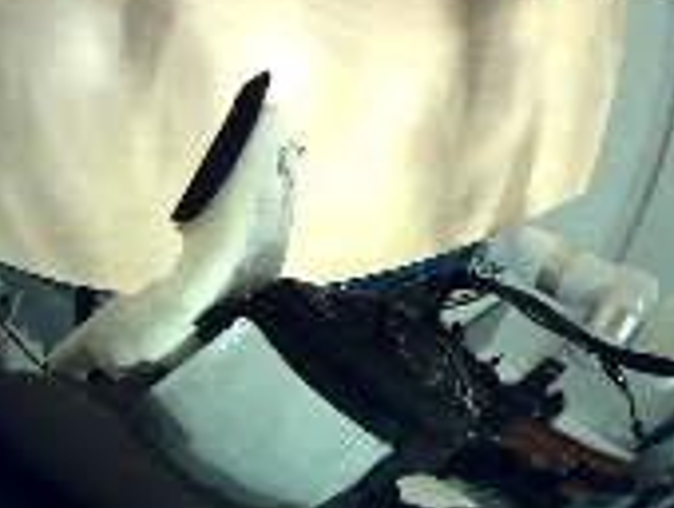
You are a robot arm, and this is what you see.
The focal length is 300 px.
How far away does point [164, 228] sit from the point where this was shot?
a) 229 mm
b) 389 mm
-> a
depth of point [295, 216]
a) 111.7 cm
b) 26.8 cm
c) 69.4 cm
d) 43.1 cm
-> b
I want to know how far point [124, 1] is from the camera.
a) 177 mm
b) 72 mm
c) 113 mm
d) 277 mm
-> c
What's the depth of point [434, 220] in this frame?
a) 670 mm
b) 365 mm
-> b
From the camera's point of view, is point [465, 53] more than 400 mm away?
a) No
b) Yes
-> a
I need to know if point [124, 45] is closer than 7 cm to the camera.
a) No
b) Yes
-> a
